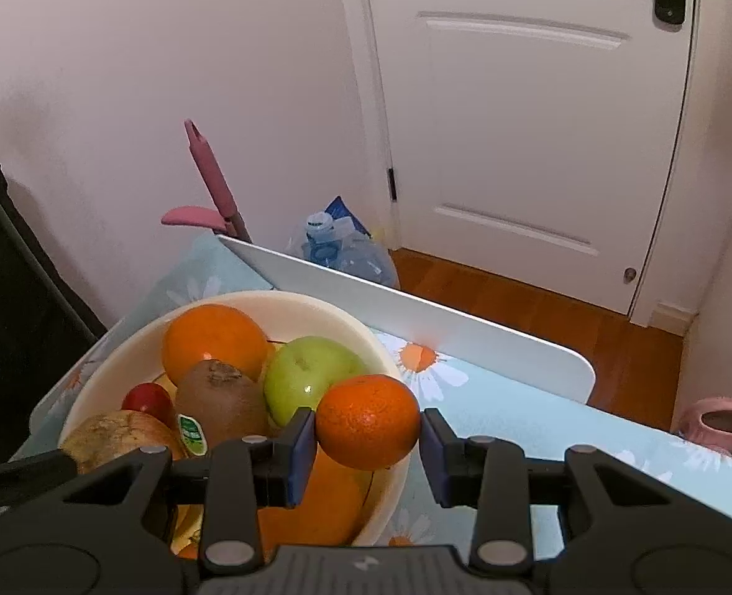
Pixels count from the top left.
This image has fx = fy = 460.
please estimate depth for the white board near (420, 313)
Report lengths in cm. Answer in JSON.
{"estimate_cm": 25.9}
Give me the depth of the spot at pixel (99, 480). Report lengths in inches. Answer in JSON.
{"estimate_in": 2.9}
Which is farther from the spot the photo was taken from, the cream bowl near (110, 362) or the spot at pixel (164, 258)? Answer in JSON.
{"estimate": "spot at pixel (164, 258)"}
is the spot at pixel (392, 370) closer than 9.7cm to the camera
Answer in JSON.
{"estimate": false}
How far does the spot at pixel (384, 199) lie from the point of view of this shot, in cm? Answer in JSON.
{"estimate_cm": 140.9}
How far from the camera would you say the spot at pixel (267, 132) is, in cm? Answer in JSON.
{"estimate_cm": 96.7}
